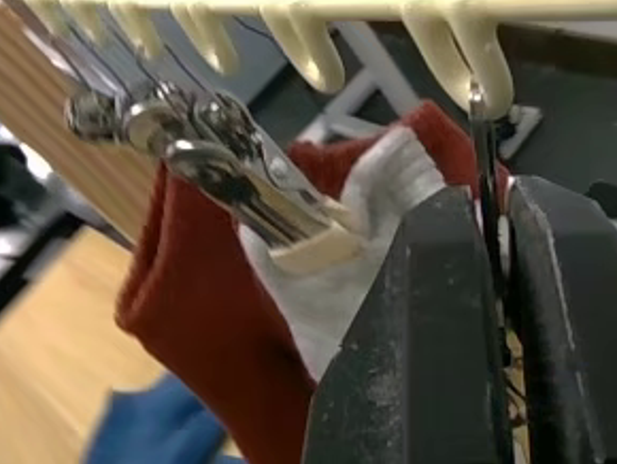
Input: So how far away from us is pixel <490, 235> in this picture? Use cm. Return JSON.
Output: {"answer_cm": 9.2}
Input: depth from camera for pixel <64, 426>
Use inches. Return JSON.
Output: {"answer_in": 20.9}
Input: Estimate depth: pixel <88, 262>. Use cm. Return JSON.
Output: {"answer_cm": 64.4}
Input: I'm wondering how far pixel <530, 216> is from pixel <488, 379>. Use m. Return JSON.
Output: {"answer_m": 0.026}
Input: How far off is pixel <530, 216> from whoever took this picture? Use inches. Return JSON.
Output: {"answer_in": 3.4}
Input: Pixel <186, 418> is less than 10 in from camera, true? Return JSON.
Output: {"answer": false}
